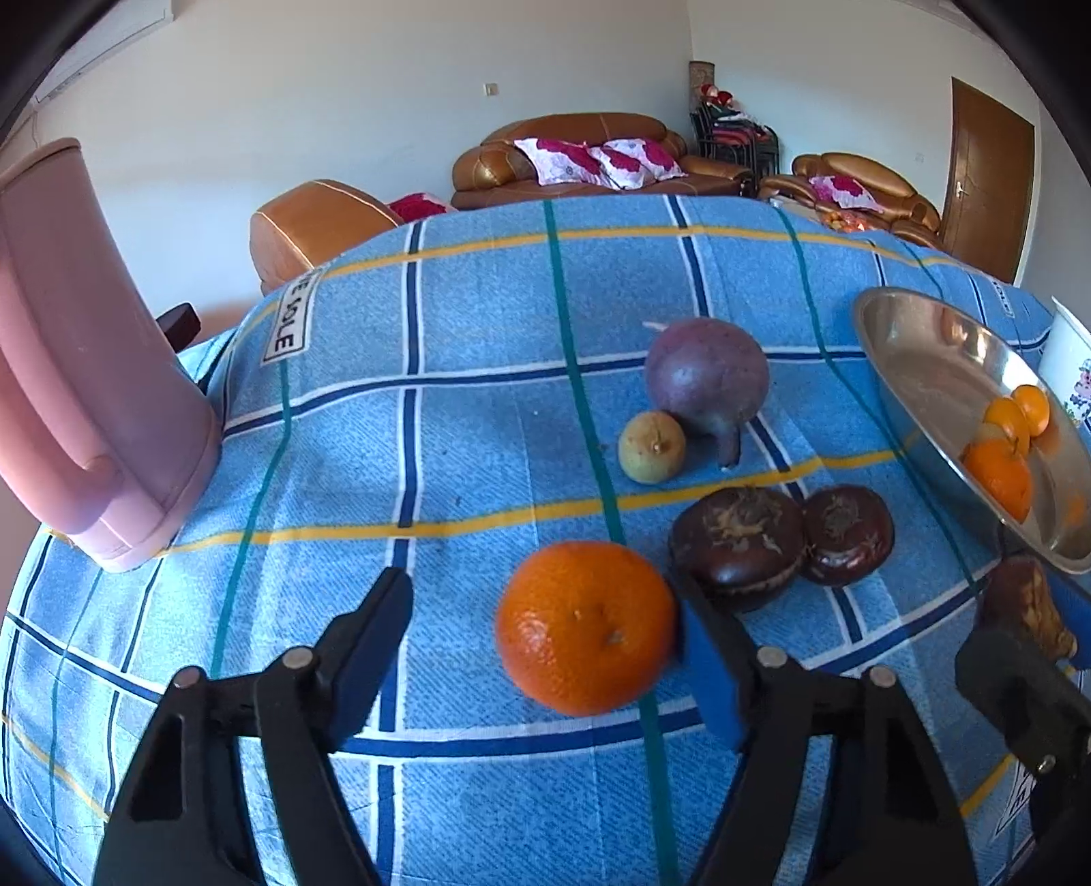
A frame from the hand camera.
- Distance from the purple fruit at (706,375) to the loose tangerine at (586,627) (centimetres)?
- About 10.1 cm
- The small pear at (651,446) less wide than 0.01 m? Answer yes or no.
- No
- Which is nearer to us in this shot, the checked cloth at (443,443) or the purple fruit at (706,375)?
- The purple fruit
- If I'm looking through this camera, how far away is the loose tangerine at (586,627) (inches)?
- About 3.5 in
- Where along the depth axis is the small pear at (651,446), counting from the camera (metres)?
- About 0.145 m
